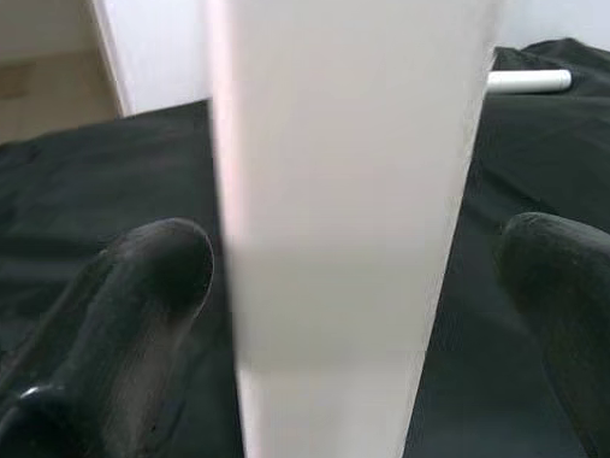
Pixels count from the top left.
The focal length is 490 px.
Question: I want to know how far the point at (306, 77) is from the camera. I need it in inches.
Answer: ~2.8 in

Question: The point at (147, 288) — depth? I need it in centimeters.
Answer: ~7.5 cm

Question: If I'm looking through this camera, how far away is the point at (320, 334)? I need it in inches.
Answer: ~3.9 in

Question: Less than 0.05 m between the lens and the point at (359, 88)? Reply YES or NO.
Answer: NO

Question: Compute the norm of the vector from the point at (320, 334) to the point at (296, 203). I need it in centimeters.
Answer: ~3.1 cm

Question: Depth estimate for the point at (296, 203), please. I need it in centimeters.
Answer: ~8.2 cm

